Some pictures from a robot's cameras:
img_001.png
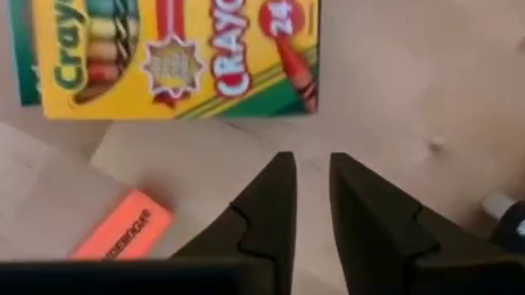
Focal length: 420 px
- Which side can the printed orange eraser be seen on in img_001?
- Left
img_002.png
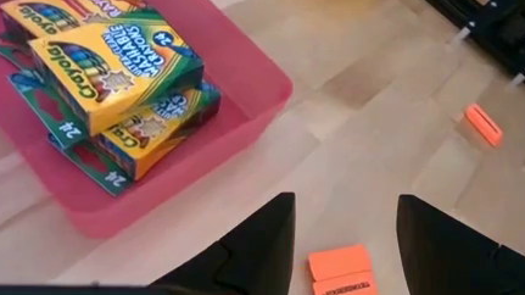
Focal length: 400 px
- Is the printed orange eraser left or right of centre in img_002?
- Right
